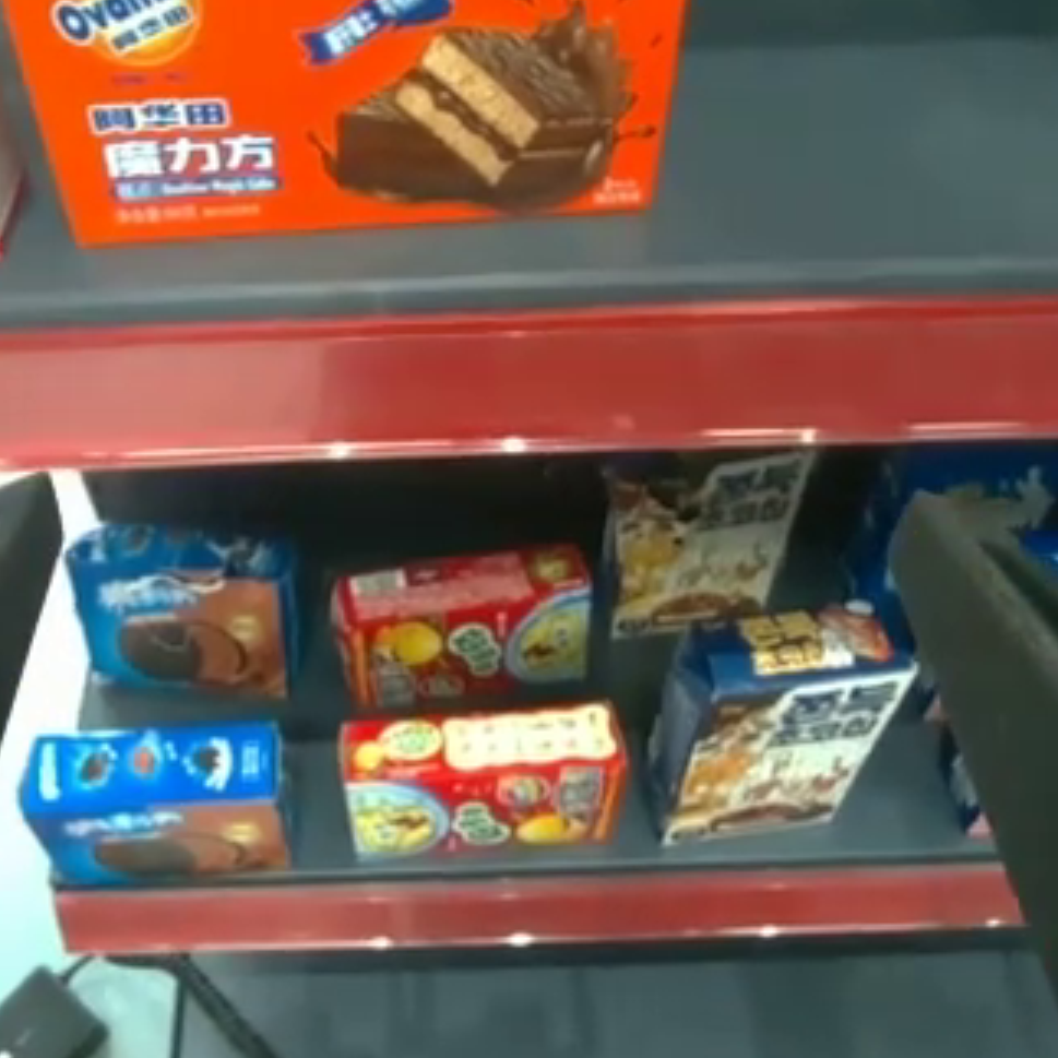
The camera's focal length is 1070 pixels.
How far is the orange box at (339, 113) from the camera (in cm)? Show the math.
Physical size ≈ 16.5 cm
Edges: (37, 113), (666, 113)
Size in pixels = 666 - 37 = 629 px
Distance from the camera = focal length * physical size / size in pixels = 1070 * 16.5 / 629 = 28.1 cm
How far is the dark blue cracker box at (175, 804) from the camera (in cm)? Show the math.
Physical size ≈ 12.6 cm
Edges: (24, 813), (279, 798)
Size in pixels = sqrt((279 - 24)^2 + (813 - 798)^2) = 255 px
Distance from the camera = focal length * physical size / size in pixels = 1070 * 12.6 / 255 = 52.9 cm
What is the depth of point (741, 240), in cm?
29.5
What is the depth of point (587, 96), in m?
0.279
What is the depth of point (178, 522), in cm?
64.7
